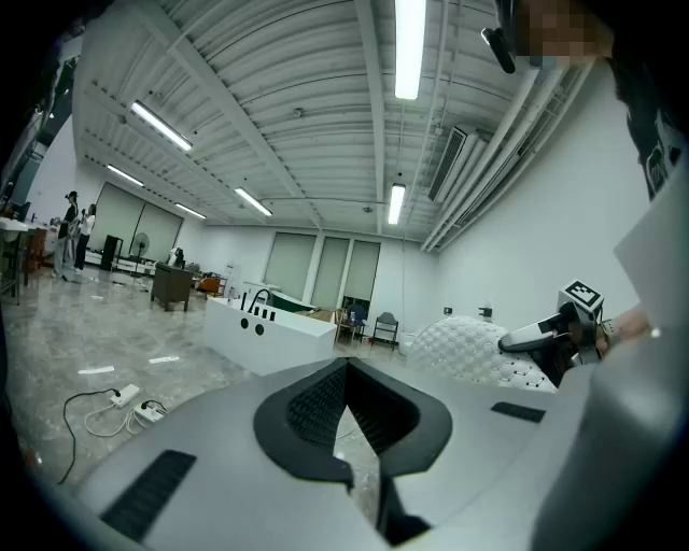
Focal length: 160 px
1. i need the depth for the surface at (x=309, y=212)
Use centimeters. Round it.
The surface at (x=309, y=212) sits about 390 centimeters away.
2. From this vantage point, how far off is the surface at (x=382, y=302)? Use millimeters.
It's about 4176 millimeters away.
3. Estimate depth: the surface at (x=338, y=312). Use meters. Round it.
About 3.09 meters from the camera.
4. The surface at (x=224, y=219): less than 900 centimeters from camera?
yes
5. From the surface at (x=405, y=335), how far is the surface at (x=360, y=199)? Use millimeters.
That's roughly 3012 millimeters.
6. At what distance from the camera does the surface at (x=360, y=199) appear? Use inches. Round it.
Estimated at 127 inches.
